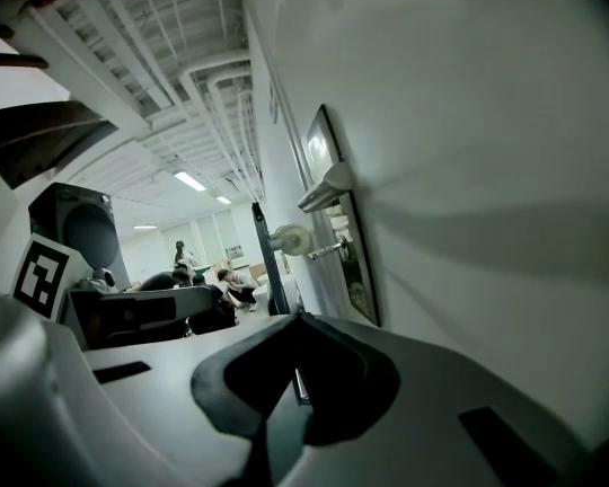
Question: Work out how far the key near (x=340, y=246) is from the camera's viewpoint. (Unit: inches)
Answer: Depth: 10.2 in.

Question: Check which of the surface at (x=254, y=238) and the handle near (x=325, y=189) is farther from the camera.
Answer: The surface at (x=254, y=238), it's more distant.

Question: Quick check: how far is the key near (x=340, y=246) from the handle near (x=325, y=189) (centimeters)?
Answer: That's roughly 14.6 cm.

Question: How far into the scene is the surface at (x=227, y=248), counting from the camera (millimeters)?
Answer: Somewhere near 5164 mm.

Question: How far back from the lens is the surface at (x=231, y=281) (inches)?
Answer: About 105.0 in from the camera.

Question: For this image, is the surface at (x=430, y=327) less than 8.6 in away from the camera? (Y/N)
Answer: Y

